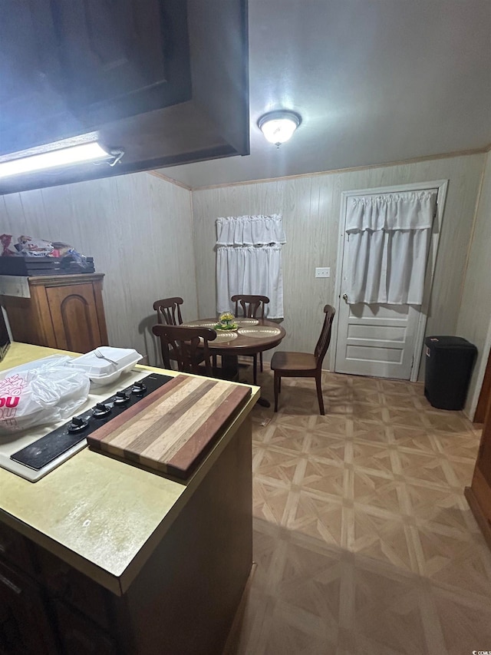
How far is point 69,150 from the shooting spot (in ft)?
2.47

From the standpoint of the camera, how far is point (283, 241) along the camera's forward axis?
3125 millimetres

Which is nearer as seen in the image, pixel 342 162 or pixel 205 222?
pixel 342 162

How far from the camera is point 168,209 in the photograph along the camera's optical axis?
3.04 metres

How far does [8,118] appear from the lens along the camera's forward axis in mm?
640

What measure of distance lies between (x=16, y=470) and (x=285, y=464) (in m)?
1.61

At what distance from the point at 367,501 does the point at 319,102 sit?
2441mm

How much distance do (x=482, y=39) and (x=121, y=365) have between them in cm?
214

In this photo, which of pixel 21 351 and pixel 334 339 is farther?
pixel 334 339

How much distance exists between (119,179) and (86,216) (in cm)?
53

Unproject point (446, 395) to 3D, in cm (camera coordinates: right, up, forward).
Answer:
(185, -63, 240)

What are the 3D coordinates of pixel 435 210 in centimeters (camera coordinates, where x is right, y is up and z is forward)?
(186, 114, 255)

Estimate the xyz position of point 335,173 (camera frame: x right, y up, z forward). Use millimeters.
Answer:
(967, 1655, 2797)

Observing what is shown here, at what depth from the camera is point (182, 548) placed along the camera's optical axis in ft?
2.07

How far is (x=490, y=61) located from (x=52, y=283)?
2510 millimetres

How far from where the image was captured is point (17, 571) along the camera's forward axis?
0.62 metres

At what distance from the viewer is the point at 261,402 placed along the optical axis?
2557mm

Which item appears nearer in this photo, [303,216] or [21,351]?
[21,351]

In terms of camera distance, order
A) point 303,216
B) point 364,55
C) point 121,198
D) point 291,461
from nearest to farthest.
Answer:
point 364,55, point 291,461, point 121,198, point 303,216

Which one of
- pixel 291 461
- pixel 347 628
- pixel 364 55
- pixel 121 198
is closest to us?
pixel 347 628

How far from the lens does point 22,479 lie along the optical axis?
567 millimetres

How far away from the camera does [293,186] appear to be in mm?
2975

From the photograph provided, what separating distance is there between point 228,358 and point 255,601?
1666 millimetres
